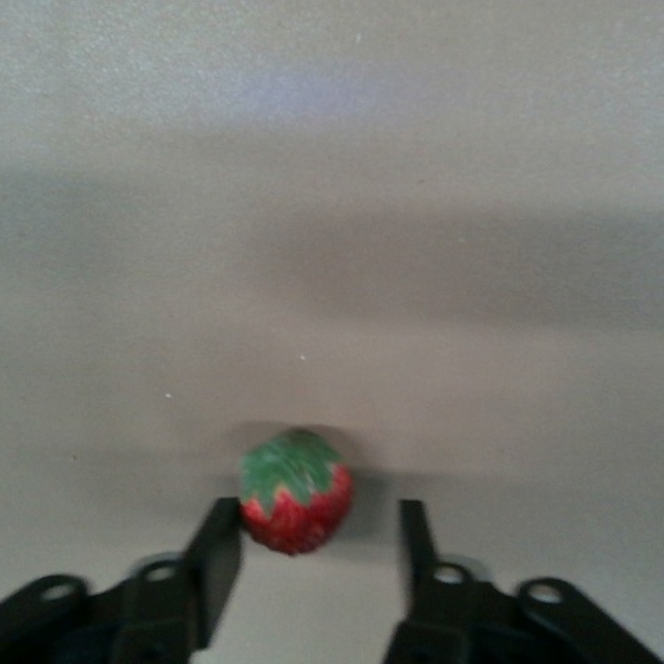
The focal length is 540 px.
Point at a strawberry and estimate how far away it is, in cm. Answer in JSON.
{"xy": [295, 498], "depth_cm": 14.1}
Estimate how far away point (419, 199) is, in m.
0.140
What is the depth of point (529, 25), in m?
0.126
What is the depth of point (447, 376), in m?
0.156
